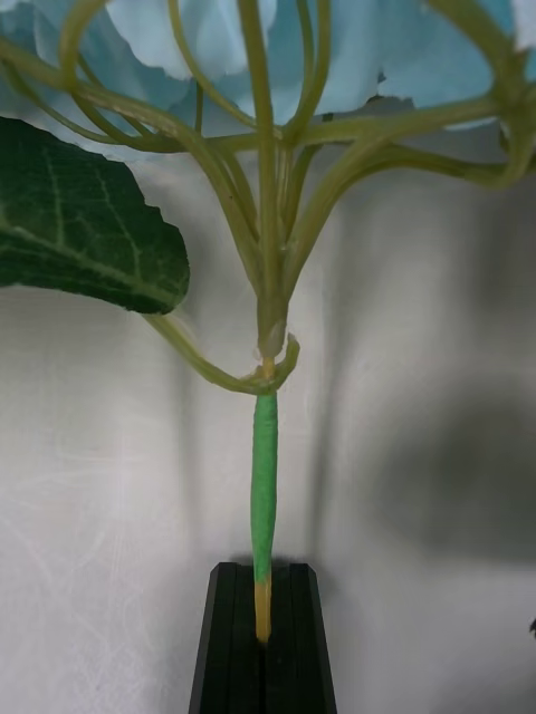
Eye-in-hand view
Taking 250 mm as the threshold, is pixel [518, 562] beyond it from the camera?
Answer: No
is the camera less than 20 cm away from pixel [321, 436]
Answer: Yes
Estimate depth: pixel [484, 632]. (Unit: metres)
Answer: 0.106 m
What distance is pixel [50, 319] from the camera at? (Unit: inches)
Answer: 4.0 in
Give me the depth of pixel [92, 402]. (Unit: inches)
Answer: 4.1 in
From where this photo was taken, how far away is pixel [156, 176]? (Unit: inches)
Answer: 3.7 in
